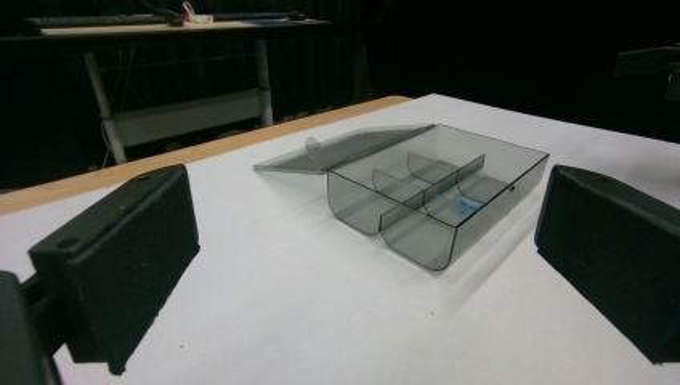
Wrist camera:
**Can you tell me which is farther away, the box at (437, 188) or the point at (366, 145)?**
The point at (366, 145).

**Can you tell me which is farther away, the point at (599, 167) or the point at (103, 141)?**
The point at (103, 141).

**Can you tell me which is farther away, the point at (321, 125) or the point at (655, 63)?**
The point at (321, 125).

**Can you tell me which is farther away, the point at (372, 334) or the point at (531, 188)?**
The point at (531, 188).

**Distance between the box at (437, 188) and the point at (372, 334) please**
~16.6 centimetres.

